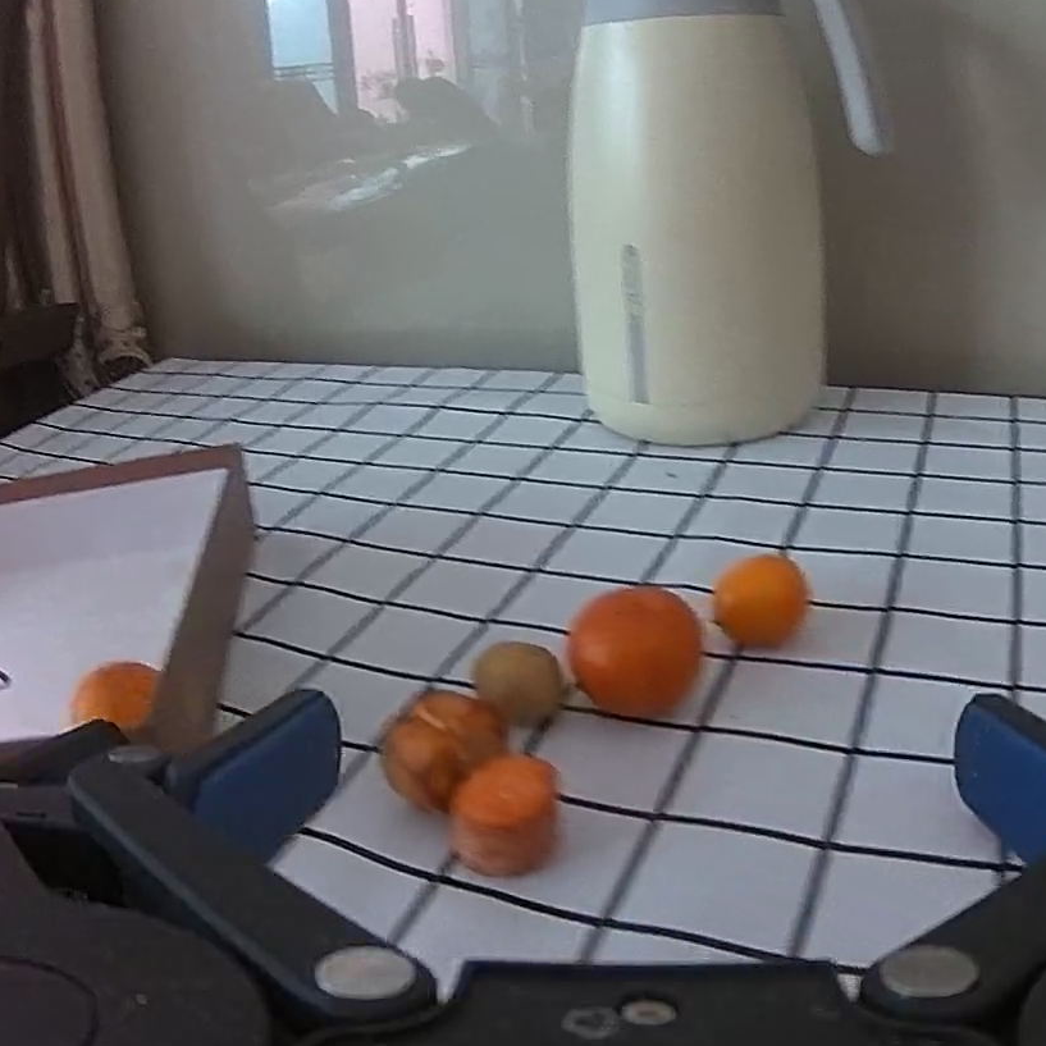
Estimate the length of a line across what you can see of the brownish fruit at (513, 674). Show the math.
Physical span ≈ 3.0 cm
Endpoints: (485, 649), (557, 714)
Apparent span = √((557 - 485)² + (714 - 649)²) = 97 px
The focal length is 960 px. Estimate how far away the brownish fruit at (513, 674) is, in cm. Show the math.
Distance from the camera = focal length · physical span / apparent span = 960 · 3.0 / 97 = 29.7 cm
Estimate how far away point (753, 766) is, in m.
0.269
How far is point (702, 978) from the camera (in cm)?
5.8
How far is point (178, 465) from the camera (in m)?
0.400
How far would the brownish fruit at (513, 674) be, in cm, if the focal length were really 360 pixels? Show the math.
Distance from the camera = focal length · physical span / apparent span = 360 · 3.0 / 97 = 11.1 cm
